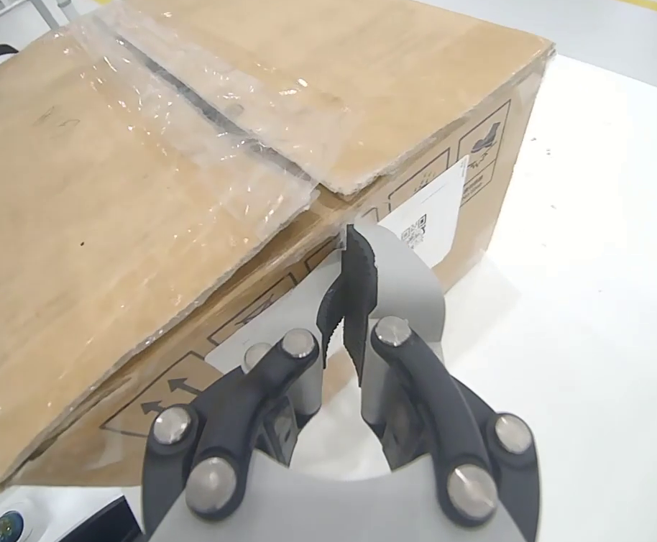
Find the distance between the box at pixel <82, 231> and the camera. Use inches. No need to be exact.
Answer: Depth: 5 inches.
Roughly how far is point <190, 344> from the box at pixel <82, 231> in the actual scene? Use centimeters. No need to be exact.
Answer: Best guess: 6 centimeters.
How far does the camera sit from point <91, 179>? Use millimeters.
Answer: 137 millimeters or so.
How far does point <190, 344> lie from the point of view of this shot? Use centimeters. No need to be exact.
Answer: 11 centimeters.
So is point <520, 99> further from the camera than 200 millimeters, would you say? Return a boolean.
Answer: false
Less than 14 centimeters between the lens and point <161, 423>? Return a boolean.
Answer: true
